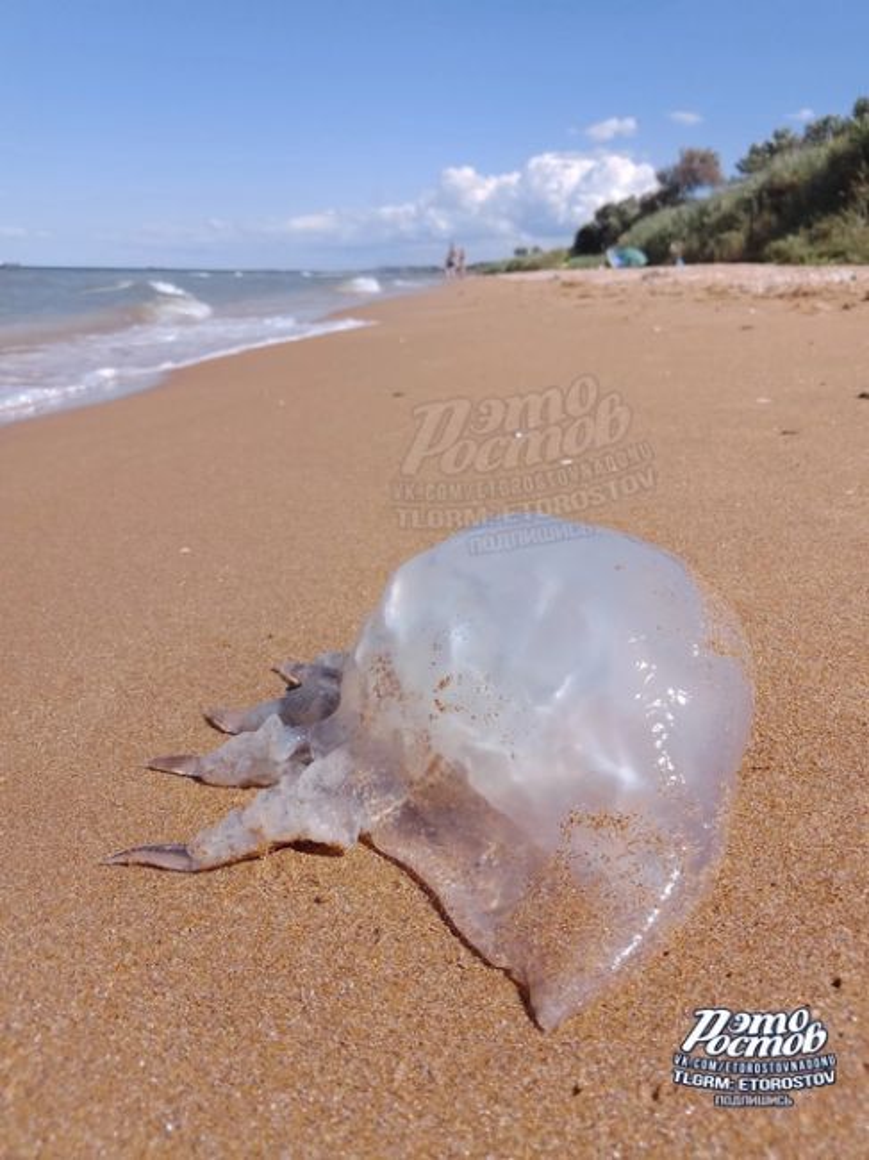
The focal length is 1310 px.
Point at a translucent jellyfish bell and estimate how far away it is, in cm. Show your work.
Pixel: (513, 746)
Endpoints: (116, 859), (748, 709)
Size in pixels = sqrt((748 - 116)**2 + (859 - 709)**2) = 650 px
Actual size ~ 35.0 cm
Distance from the camera = focal length * actual size / size in pixels = 1310 * 35.0 / 650 = 70.5 cm
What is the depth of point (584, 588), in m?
0.714
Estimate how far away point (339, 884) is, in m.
0.718
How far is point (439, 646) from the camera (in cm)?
72.3
